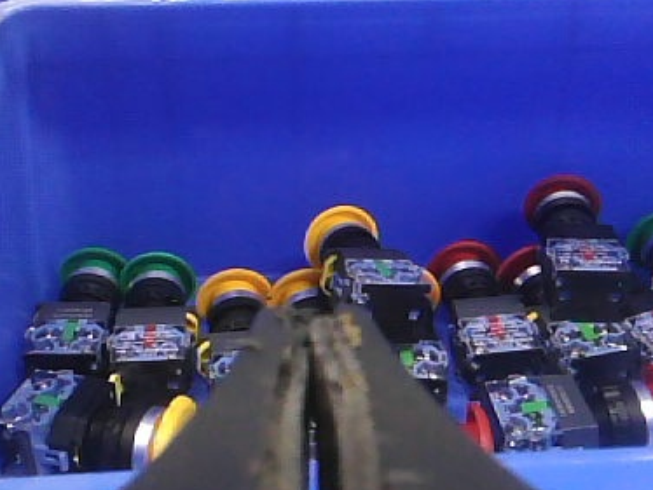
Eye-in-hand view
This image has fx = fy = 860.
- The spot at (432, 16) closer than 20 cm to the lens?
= No.
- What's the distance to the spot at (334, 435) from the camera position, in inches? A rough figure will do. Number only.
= 4
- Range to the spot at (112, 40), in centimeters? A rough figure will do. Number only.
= 40
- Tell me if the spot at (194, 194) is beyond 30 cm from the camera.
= Yes.
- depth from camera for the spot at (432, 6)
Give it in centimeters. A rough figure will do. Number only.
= 41
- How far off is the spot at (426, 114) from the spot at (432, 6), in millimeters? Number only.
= 56
